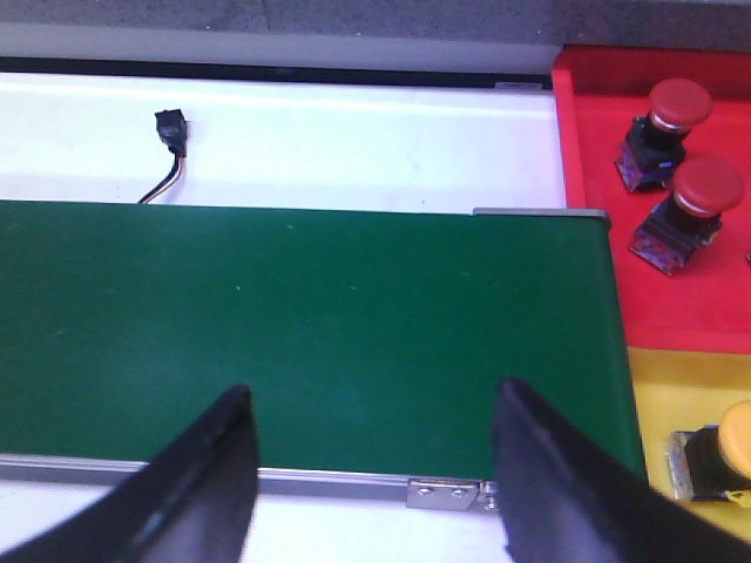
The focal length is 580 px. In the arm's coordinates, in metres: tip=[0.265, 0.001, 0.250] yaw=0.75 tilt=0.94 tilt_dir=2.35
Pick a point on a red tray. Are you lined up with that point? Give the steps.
Red tray: pixel (697, 310)
Where the gripper would land if lowered vertically: (405, 547)
Offset right in the picture ≈ 0.193 m
Offset up in the picture ≈ 0.143 m
Picture right, in the arm's axes = (cos(yaw), sin(yaw)) = (cos(0.75), sin(0.75)) = (0.732, 0.682)
Picture up, in the arm's axes = (-sin(yaw), cos(yaw)) = (-0.682, 0.732)
Move = offset right × picture right + offset up × picture up = 0.193 × (0.732, 0.682) + 0.143 × (-0.682, 0.732) = (0.044, 0.236) m
Goal = tip + move = (0.265, 0.001) + (0.044, 0.236) = (0.309, 0.237) m
Distance to move = √(0.044² + 0.236²) = 0.240 m
Lined up (within 0.02 m)? 0.240 ≥ 0.02, so no
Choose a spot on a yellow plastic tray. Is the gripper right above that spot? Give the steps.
Yellow plastic tray: pixel (684, 389)
Where the gripper would land if lowered vertically: (405, 547)
Offset right in the picture ≈ 0.169 m
Offset up in the picture ≈ 0.091 m
Picture right, in the arm's axes = (cos(yaw), sin(yaw)) = (cos(0.75), sin(0.75)) = (0.732, 0.682)
Picture up, in the arm's axes = (-sin(yaw), cos(yaw)) = (-0.682, 0.732)
Move = offset right × picture right + offset up × picture up = 0.169 × (0.732, 0.682) + 0.091 × (-0.682, 0.732) = (0.062, 0.182) m
Goal = tip + move = (0.265, 0.001) + (0.062, 0.182) = (0.327, 0.183) m
Distance to move = √(0.062² + 0.182²) = 0.192 m
Lined up (within 0.02 m)? 0.192 ≥ 0.02, so no
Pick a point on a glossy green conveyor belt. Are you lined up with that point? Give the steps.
Glossy green conveyor belt: pixel (371, 329)
Where the gripper would land if lowered vertically: (405, 547)
Offset right in the picture ≈ -0.012 m
Offset up in the picture ≈ 0.103 m
Picture right, in the arm's axes = (cos(yaw), sin(yaw)) = (cos(0.75), sin(0.75)) = (0.732, 0.682)
Picture up, in the arm's axes = (-sin(yaw), cos(yaw)) = (-0.682, 0.732)
Move = offset right × picture right + offset up × picture up = -0.012 × (0.732, 0.682) + 0.103 × (-0.682, 0.732) = (-0.079, 0.067) m
Goal = tip + move = (0.265, 0.001) + (-0.079, 0.067) = (0.186, 0.068) m
Distance to move = √((-0.079)² + 0.067²) = 0.104 m
Lined up (within 0.02 m)? 0.104 ≥ 0.02, so no
